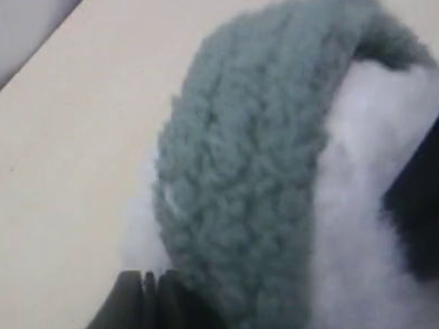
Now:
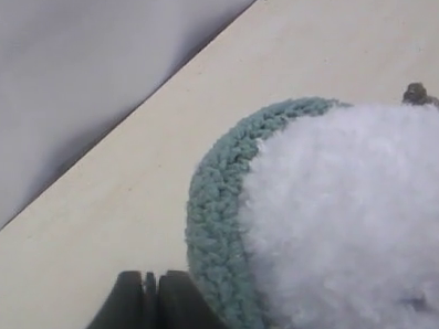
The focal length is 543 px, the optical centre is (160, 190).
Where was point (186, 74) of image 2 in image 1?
[70, 26]
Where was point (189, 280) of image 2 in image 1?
on the gripper
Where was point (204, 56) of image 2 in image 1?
[88, 3]
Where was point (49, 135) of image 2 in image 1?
out of view
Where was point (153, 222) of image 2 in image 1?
[41, 199]
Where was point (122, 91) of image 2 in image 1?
out of view
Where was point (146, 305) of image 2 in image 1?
on the gripper
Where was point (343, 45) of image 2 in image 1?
out of view
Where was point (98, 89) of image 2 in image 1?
out of view
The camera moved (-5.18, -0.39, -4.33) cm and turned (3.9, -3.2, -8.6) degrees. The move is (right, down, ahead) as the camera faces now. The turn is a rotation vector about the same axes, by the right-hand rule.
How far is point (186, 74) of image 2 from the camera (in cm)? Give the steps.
In image 1: (70, 26)
Lens distortion: small
Corrected for the turn = (70, 26) rotated by (-3.9, 3.2, 8.6) degrees = (124, 57)
Disparity in x = 124 - 186 = -62 px
Pixels from centre = 124 - 160 = -36 px
Depth = (focal length × move right - pixels from centre × move ahead) / disparity = (543 × (-5.18) - (-36) × (-4.33)) / (-62) = (-2812.74 - 155.88) / (-62) = -2968.62 / (-62) = 47.9 cm
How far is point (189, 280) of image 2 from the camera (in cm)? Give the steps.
In image 1: it moves with the camera, so can't triangulate
Depth ≈ 11.1 cm
